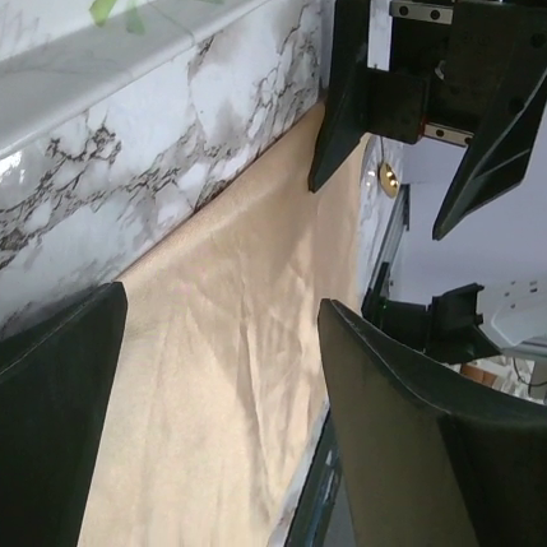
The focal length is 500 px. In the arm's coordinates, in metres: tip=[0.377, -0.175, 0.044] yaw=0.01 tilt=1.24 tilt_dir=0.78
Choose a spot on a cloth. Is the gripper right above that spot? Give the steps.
Cloth: at (218, 399)
Where the gripper would land: (128, 298)
Error right in the image ≈ 0.069 m
Error up in the image ≈ -0.067 m
Image right, in the arm's axes = (cos(yaw), sin(yaw)) = (cos(0.01), sin(0.01)) = (1.000, 0.010)
Image up, in the arm's axes = (-sin(yaw), cos(yaw)) = (-0.010, 1.000)
Move = error right × image right + error up × image up = 0.069 × (1.000, 0.010) + (-0.067) × (-0.010, 1.000) = (0.070, -0.066) m
New position = tip + move = (0.377, -0.175) + (0.070, -0.066) = (0.447, -0.241) m
Distance to move = √(0.070² + (-0.066)²) = 0.096 m
Lined up (within 0.02 m)? 0.096 ≥ 0.02, so no
